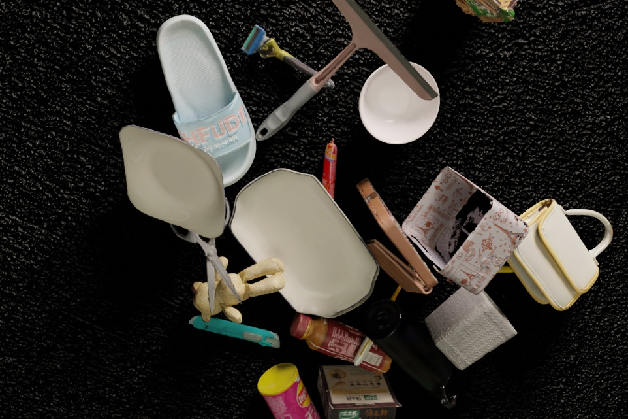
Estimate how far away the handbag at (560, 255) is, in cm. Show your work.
Edge pixels: (590, 209), (554, 308)
Physical size ~ 17.5 cm
Size in the image = sqrt((590 - 554)**2 + (308 - 209)**2) = 105 px
Focal length ~ 600 px
Distance from the camera = focal length * physical size / size in the image = 600 * 17.5 / 105 = 100.0 cm
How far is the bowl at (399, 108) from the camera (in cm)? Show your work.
Edge pixels: (358, 103), (440, 103)
Physical size ~ 12.0 cm
Size in the image = 440 - 358 = 82 px
Distance from the camera = focal length * physical size / size in the image = 600 * 12.0 / 82 = 87.8 cm
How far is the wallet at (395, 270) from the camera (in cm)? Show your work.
Edge pixels: (365, 241), (427, 294)
Physical size ~ 12.6 cm
Size in the image = sqrt((427 - 365)**2 + (294 - 241)**2) = 82 px
Distance from the camera = focal length * physical size / size in the image = 600 * 12.6 / 82 = 92.2 cm
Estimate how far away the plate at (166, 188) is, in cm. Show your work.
Edge pixels: (124, 127), (219, 236)
Physical size ~ 20.4 cm
Size in the image = sqrt((219 - 124)**2 + (236 - 127)**2) = 145 px
Distance from the camera = focal length * physical size / size in the image = 600 * 20.4 / 145 = 84.4 cm
